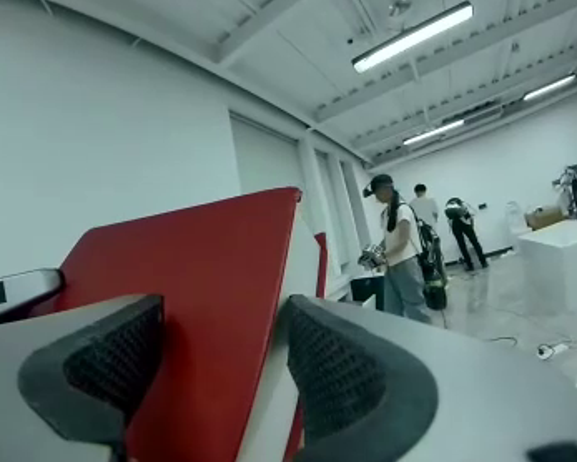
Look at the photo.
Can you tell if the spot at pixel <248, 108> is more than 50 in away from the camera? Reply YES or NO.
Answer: YES.
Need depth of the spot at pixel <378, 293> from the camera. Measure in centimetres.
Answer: 257.6 cm.
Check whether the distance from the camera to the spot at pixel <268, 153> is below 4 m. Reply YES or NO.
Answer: YES.
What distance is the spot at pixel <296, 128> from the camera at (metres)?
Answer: 3.313 m.
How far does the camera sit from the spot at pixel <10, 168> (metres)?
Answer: 0.680 m.
